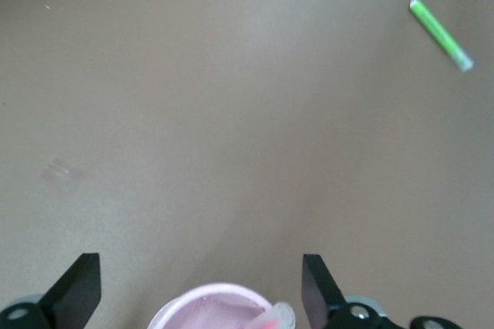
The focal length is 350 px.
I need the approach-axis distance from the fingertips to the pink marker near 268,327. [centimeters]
3.3 centimeters from the fingertips.
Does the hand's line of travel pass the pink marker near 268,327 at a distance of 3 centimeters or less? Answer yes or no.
No
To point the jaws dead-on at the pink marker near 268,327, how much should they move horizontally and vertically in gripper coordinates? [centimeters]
Move the gripper 3.6 centimeters right and 5.6 centimeters down.
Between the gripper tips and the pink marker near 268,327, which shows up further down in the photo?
In the photo, the pink marker near 268,327 appears further down.
